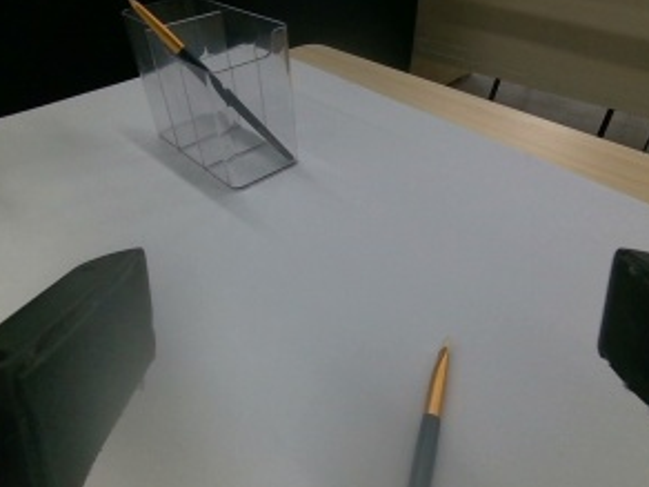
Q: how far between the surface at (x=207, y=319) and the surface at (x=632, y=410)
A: 7.7 in
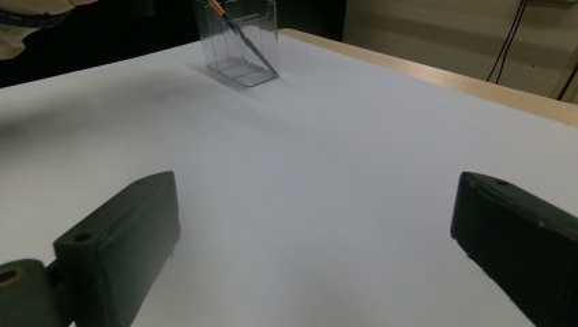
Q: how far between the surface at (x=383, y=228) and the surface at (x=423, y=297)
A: 2.1 in
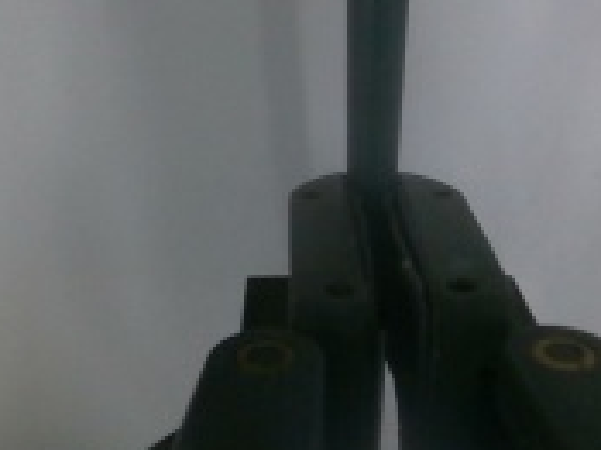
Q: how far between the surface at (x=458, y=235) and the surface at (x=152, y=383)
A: 3.5 in
